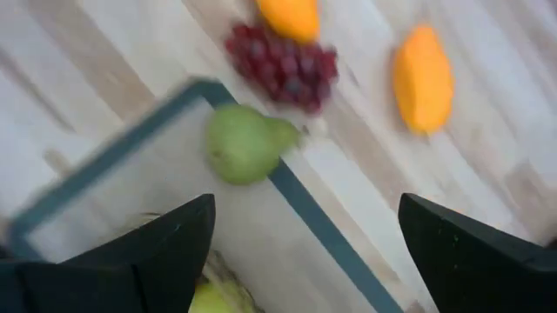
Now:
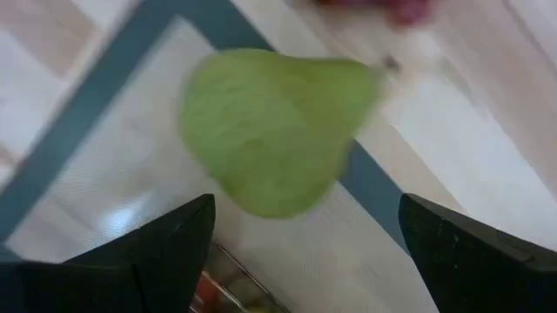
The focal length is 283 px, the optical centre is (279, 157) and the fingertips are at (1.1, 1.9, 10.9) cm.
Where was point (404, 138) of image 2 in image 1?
[312, 168]
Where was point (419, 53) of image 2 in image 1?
[319, 128]
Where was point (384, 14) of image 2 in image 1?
[301, 107]
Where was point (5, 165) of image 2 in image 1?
[53, 170]
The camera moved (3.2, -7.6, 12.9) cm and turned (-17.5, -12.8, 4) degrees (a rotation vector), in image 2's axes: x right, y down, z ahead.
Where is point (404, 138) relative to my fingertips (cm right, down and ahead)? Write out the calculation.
In image 1: (312, 168)
Lens distortion: small
Corrected for the turn = (312, 168) rotated by (17.5, 12.8, -4) degrees = (380, 73)
Parallax in y = 73 - 138 = -65 px
Pixels from centre = 73 - 157 = -84 px
Depth = (focal length * move down - pixels from centre * move ahead) / parallax = (283 * (-7.6) - (-84) * 12.9) / (-65) = (-2150.8 - (-1083.6)) / (-65) = -1067.2 / (-65) = 16.4 cm
Right of the camera = (x - centre x) * depth / focal length = (404 - 279) * 16.4 / 283 = 7.2 cm
Down from the camera = (y - centre y) * depth / focal length = (138 - 157) * 16.4 / 283 = -1.1 cm
From the fingertips = (right, down, depth) - fingertips = (7.2, -1.1, 16.4) - (1.1, 1.9, 10.9) = (6.1, -3.0, 5.5) cm
Between the fingers? no
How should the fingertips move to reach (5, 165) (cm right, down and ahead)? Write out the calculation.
In image 1: (53, 170)
Lens distortion: small
Corrected for the turn = (53, 170) rotated by (17.5, 12.8, -4) degrees = (137, 98)
Parallax in x = 137 - 5 = 132 px
Pixels from centre = 137 - 279 = -142 px
Depth = (focal length * move right - pixels from centre * move ahead) / parallax = (283 * 3.2 - (-142) * 12.9) / 132 = (905.6 - (-1831.8)) / 132 = 2737.4 / 132 = 20.7 cm
Right of the camera ~ -20.3 cm
Down from the camera ~ 0.6 cm
From the fingertips = (right, down, depth) - fingertips = (-20.3, 0.6, 20.7) - (1.1, 1.9, 10.9) = (-21.4, -1.3, 9.8) cm
Between the fingers? no
